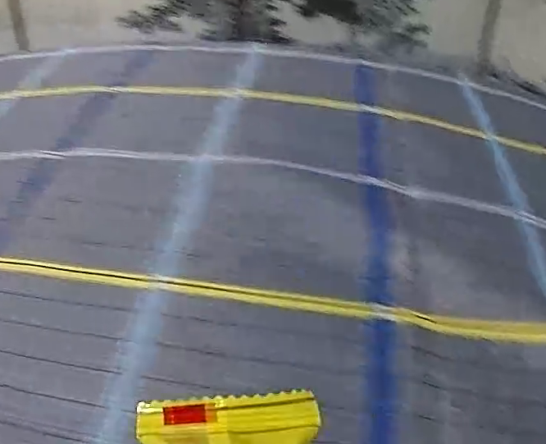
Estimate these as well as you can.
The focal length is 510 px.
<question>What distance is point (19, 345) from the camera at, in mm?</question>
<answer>203</answer>
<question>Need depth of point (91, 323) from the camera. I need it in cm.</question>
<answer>21.5</answer>
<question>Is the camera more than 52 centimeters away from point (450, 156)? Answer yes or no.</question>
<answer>no</answer>
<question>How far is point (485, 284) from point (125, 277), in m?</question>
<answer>0.184</answer>
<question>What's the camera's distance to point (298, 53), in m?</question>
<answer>0.491</answer>
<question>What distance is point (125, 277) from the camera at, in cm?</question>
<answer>23.9</answer>
